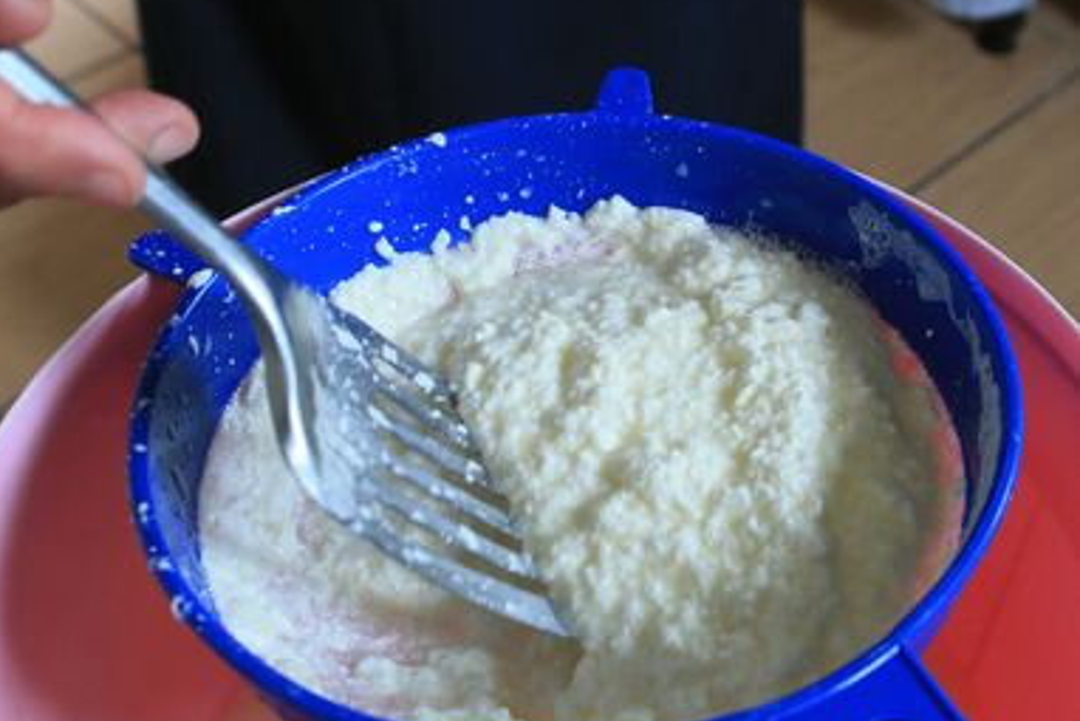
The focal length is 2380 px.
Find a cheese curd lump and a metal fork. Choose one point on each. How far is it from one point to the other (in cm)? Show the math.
Cheese curd lump: pixel (614, 482), depth: about 46.9 cm
Metal fork: pixel (312, 366), depth: about 45.1 cm
Offset in the image plane: about 6.3 cm
Depth offset = 46.9 - 45.1 = 1.8 cm
Distance = sqrt(offset in the image plane^2 + depth offset^2) = sqrt(6.3^2 + 1.8^2) = 6.6 cm
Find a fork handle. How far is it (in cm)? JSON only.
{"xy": [57, 91], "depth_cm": 41.1}
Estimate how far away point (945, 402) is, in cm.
47.4
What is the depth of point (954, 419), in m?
0.47
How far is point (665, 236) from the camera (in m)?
0.51
